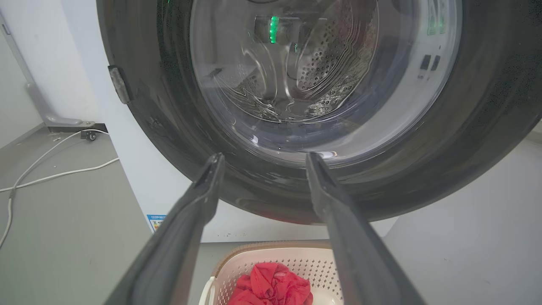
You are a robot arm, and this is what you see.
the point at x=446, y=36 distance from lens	29.4 cm.
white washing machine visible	Yep.
